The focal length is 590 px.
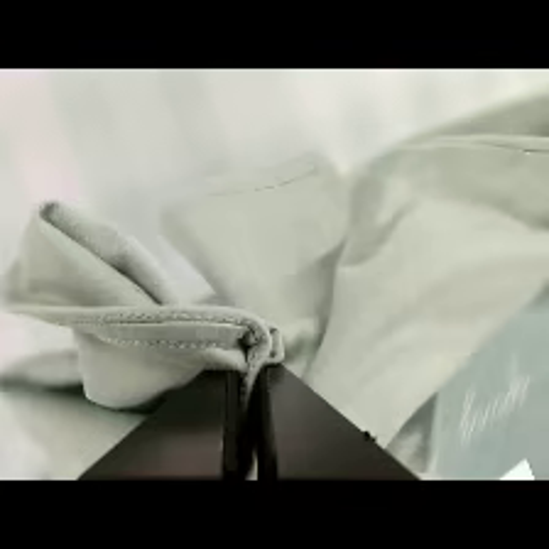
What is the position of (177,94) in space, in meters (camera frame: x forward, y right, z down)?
(0.481, -0.064, -0.155)

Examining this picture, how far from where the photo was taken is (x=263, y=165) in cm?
51.5

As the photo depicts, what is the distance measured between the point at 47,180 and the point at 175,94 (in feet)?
0.409

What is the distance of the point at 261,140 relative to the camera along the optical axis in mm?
512

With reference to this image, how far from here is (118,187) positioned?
464mm

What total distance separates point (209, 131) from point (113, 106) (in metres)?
0.080

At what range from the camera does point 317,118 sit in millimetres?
534

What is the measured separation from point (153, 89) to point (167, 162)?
59 millimetres

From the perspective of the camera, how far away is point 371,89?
0.557m

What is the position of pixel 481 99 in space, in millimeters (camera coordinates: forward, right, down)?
(620, 238, -195)

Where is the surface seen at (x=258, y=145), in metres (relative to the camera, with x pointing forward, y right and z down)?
(0.511, 0.002, -0.120)

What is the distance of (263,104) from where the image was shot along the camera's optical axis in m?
0.512

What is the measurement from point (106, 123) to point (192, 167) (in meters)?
0.076

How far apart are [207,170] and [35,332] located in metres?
0.188

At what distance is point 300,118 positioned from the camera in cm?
52.7

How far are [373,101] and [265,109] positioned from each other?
11.5 centimetres

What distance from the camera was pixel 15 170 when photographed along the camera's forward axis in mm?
434

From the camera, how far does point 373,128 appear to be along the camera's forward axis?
0.560m
